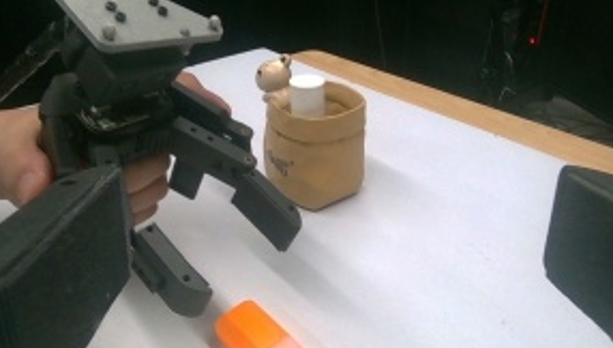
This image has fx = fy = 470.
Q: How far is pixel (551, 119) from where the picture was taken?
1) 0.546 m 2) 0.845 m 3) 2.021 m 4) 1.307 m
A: 3
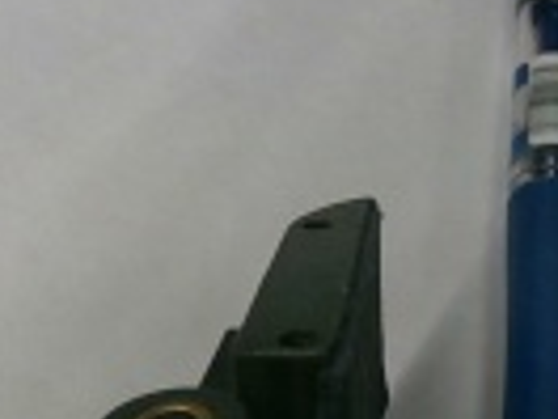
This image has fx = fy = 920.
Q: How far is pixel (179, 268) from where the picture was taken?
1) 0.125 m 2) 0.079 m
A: 1
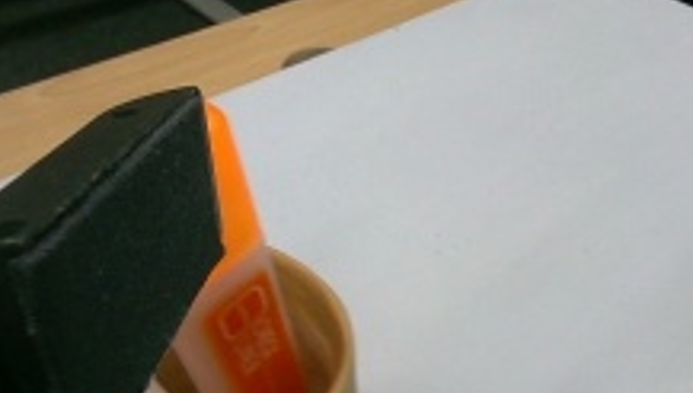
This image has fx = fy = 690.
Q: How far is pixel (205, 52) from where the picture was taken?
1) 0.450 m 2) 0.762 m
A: 1
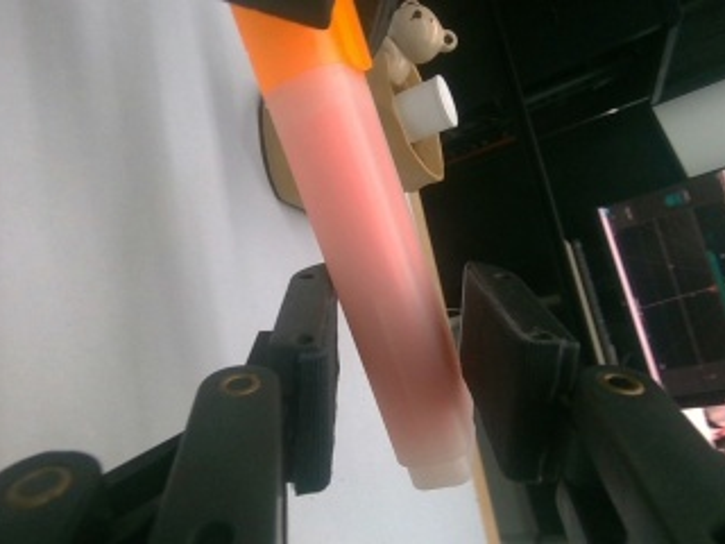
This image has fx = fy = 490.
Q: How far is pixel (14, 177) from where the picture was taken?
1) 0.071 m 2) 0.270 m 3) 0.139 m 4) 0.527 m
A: 3
